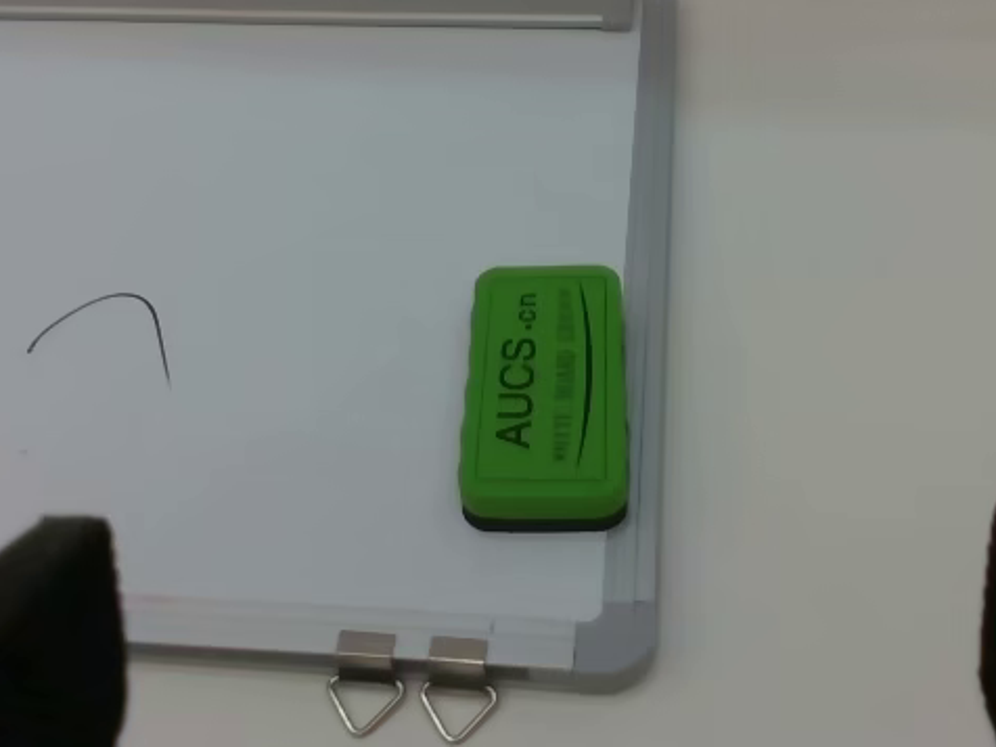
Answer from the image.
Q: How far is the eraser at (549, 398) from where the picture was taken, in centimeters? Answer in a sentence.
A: Looking through the camera, the eraser at (549, 398) is about 46.6 cm away.
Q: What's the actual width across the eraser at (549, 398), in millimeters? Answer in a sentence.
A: The estimated width of the eraser at (549, 398) is 59 mm.
